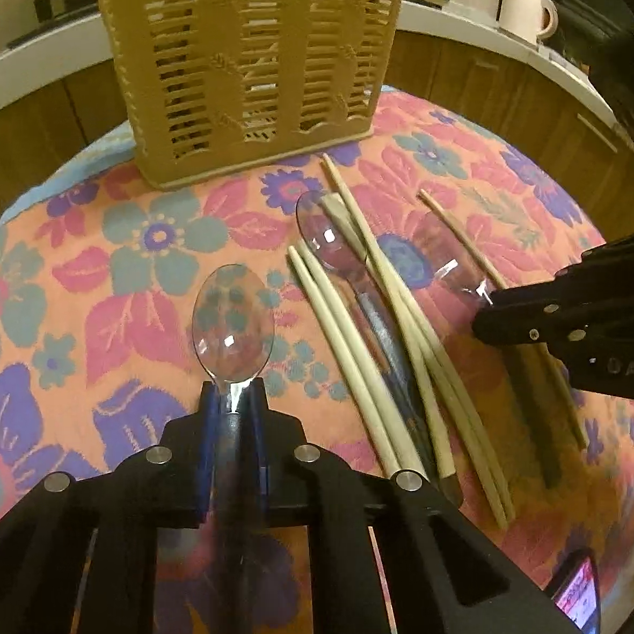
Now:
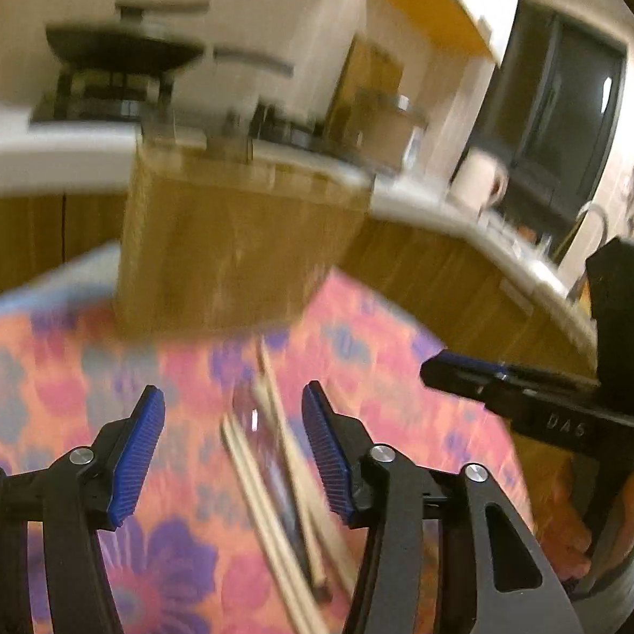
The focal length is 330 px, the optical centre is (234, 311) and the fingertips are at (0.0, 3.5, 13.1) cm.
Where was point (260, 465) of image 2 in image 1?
[347, 297]
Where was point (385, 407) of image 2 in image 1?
[495, 222]
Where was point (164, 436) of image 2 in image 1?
[211, 287]
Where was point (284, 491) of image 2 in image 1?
[386, 328]
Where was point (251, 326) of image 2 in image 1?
[307, 146]
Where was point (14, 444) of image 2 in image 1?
[32, 345]
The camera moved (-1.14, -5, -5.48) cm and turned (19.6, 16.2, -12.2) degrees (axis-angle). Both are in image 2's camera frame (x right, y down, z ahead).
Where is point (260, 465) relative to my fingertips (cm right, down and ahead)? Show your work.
Match in image 1: (347, 297)
Lens distortion: too large to triangulate
Depth ≈ 20.6 cm
Right of the camera ≈ 1.8 cm
Down from the camera ≈ 10.5 cm
From the fingertips = (right, down, depth) - fingertips = (1.8, 10.5, 20.6) - (0.0, 3.5, 13.1) = (1.8, 7.0, 7.5) cm
Is that point where the fingertips would close? no
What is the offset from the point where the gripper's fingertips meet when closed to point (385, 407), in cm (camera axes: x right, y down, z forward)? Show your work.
Match in image 1: (495, 222)
Lens distortion: too large to triangulate
Depth ≈ 28.2 cm
Right of the camera ≈ 14.4 cm
Down from the camera ≈ 9.2 cm
From the fingertips = (right, down, depth) - fingertips = (14.4, 9.2, 28.2) - (0.0, 3.5, 13.1) = (14.4, 5.7, 15.1) cm
Is that point where the fingertips would close? no
